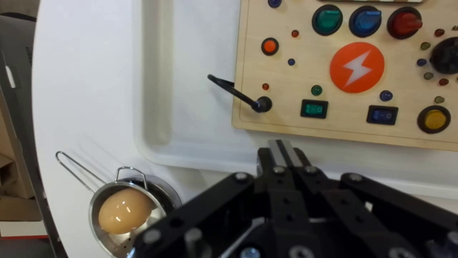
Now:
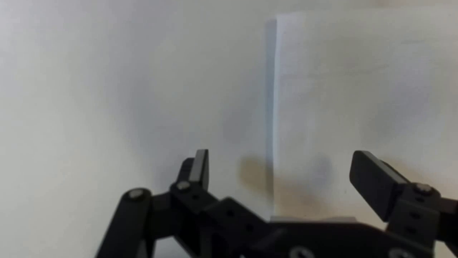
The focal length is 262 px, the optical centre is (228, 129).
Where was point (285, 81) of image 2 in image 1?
out of view
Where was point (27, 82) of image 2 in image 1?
out of view
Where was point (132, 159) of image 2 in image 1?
out of view
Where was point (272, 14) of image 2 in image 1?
out of view
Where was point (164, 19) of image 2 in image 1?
out of view
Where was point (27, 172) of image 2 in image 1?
out of view
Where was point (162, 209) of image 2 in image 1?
on the gripper
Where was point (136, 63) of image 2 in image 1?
out of view
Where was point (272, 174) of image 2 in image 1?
out of view
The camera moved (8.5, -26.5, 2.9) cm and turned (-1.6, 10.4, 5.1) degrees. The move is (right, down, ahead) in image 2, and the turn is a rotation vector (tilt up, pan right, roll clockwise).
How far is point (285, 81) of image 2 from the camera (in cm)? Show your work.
In image 1: out of view, so can't triangulate
Depth by eye ≈ 16.8 cm
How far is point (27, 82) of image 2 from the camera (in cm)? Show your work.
In image 1: out of view, so can't triangulate
Depth by eye ≈ 16.8 cm
